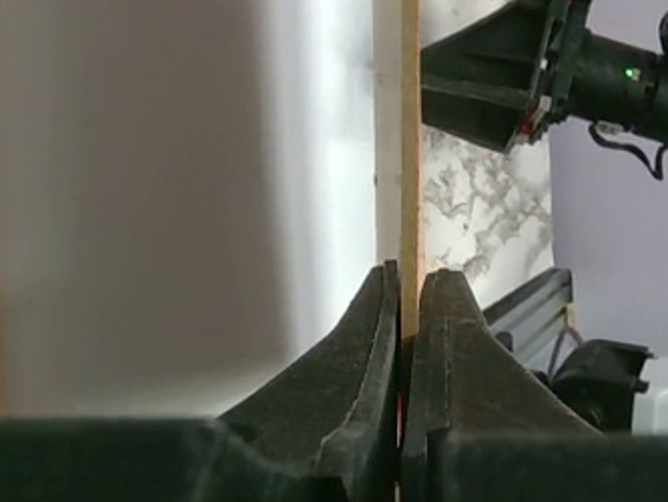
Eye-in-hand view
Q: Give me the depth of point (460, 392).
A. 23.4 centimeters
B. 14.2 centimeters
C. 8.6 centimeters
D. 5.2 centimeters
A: C.
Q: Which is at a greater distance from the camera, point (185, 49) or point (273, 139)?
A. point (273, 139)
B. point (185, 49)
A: A.
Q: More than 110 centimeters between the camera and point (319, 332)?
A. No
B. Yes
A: A.
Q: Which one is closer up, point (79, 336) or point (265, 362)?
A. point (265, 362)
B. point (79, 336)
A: B.
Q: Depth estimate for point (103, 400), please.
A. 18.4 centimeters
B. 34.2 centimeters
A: B.
